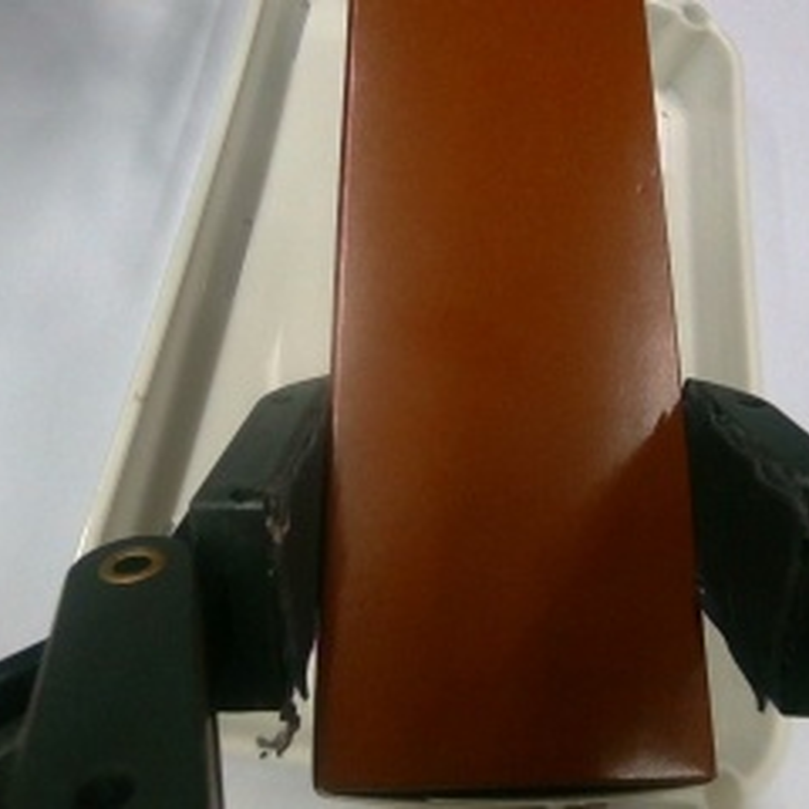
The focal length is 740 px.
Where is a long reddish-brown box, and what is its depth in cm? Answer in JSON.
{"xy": [510, 679], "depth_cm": 7.7}
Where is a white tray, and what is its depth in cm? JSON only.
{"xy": [267, 321], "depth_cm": 26.2}
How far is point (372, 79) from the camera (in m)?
0.10
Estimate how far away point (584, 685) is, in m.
0.08
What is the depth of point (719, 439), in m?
0.08
